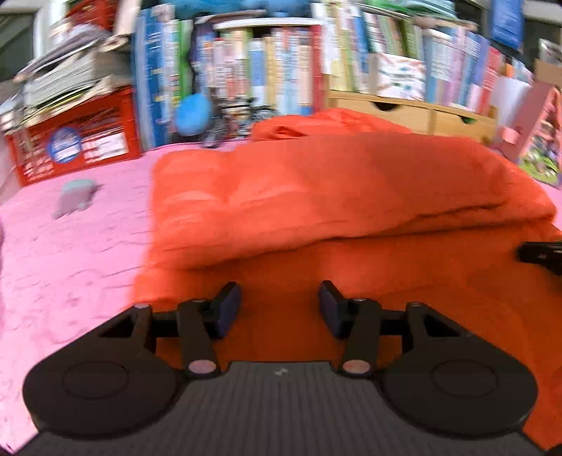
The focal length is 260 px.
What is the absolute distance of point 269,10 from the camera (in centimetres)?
36.7

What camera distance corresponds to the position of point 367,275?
15.1 centimetres

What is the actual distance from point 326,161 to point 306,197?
0.046 m

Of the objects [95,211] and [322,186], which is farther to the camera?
[95,211]

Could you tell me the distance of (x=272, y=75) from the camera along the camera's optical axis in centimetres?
44.6

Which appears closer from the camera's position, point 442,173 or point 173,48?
point 442,173

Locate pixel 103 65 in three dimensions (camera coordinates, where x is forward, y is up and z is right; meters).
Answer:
(0.299, 0.269, -0.294)

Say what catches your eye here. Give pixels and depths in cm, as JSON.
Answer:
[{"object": "red box", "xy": [77, 147], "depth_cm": 38.6}, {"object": "orange cloth", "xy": [351, 196], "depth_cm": 17.4}, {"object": "pink bed cover", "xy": [70, 280], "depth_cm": 16.9}]

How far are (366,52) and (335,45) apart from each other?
0.071m

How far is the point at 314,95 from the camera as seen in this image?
45.0cm

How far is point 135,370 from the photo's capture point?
5.1 cm

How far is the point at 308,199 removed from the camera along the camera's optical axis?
0.172 meters

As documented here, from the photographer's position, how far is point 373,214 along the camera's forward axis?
16.6 centimetres

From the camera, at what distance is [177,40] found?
1.142 ft

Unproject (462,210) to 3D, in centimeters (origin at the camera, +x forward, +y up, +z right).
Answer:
(17.6, 1.3, 14.7)

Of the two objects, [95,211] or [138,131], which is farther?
[138,131]

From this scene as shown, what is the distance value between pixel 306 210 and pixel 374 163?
3.03 inches

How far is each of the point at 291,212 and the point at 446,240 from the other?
123mm
